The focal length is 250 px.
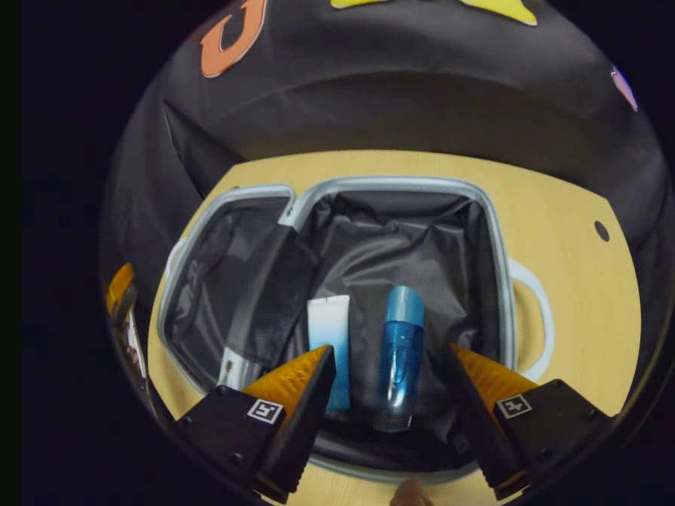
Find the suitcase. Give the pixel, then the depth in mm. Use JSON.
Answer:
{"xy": [500, 276], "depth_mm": 185}

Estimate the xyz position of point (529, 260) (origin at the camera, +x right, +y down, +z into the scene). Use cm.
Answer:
(25.8, 0.8, 26.6)

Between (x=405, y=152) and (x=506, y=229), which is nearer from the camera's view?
(x=506, y=229)

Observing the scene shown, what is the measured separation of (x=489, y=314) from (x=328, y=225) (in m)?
0.23

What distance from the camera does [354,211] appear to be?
334 mm

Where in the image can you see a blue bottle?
(400, 356)

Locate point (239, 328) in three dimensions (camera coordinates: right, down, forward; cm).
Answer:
(-9.3, 7.4, 20.5)

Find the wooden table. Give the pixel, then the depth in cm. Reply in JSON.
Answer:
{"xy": [576, 201], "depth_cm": 29.8}

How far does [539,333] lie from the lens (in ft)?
0.68

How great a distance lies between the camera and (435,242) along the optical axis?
28.7cm

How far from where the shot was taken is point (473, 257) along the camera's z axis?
0.821 ft

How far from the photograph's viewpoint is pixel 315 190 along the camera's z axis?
1.023 feet

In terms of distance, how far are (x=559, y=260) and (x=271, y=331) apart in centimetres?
38.7

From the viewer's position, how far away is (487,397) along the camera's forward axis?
0.236 ft

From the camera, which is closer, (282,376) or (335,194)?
(282,376)

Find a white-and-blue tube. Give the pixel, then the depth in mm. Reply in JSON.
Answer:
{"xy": [330, 329], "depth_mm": 246}

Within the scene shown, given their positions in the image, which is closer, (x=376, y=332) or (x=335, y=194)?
(x=376, y=332)

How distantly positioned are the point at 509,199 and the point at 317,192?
0.31 metres

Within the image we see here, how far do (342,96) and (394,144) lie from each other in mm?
164

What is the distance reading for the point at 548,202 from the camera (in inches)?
12.27

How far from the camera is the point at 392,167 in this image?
44.5cm
